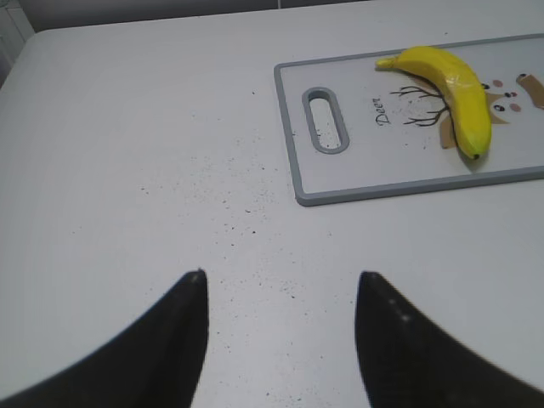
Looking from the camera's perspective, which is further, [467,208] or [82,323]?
[467,208]

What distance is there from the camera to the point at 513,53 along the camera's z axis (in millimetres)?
530

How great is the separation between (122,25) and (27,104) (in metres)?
0.194

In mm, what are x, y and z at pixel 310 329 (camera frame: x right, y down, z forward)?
(29, 110, 332)

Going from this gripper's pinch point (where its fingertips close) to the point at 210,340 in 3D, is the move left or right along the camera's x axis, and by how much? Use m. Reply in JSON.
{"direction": "left", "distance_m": 0.053}

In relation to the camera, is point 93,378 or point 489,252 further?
point 489,252

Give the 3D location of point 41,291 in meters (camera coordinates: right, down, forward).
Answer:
(-0.203, 0.088, 0.366)

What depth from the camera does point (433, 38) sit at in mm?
568

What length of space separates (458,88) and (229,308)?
32.7cm

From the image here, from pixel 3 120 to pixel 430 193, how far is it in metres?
0.501

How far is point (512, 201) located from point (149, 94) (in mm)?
425

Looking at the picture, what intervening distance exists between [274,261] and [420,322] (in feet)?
0.937

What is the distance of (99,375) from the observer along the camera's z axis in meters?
0.069

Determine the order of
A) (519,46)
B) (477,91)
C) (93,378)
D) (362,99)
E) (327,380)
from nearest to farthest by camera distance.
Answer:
(93,378), (327,380), (477,91), (362,99), (519,46)

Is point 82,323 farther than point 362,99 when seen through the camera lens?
No

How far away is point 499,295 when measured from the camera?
0.342 m

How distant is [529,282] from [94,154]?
1.454ft

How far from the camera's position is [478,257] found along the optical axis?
1.193 feet

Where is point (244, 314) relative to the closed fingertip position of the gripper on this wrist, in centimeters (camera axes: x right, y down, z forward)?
(-2.7, 6.8, 22.3)

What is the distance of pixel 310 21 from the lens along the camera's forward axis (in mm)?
612

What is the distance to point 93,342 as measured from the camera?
0.336 metres

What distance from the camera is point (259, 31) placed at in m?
0.605

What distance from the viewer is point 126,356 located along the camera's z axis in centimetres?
7.5

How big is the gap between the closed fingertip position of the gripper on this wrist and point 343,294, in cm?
24.1

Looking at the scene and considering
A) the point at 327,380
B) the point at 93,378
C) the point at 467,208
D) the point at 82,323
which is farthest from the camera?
the point at 467,208

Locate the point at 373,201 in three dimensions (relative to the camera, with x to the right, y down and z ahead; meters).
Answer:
(0.097, 0.010, 0.407)

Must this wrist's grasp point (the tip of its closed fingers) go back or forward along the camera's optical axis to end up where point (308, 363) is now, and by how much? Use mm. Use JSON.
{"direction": "forward", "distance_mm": 197}
